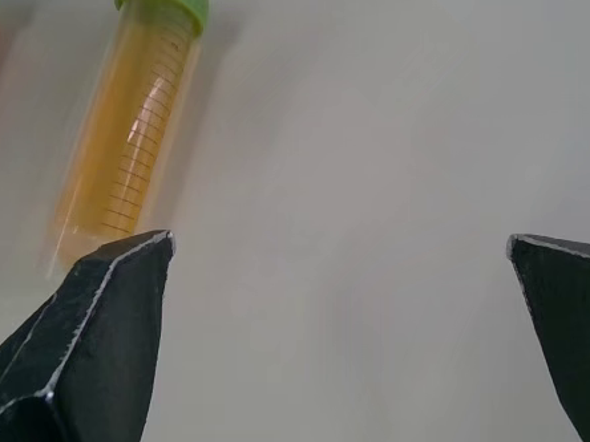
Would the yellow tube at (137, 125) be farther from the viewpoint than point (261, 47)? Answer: no
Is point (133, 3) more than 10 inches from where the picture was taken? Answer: no
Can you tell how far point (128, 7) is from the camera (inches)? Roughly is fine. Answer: ~7 inches
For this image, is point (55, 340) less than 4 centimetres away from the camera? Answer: no
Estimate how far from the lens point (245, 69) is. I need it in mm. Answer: ~223 millimetres
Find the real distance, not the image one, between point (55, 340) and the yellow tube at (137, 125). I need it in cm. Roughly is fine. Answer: ~14 centimetres
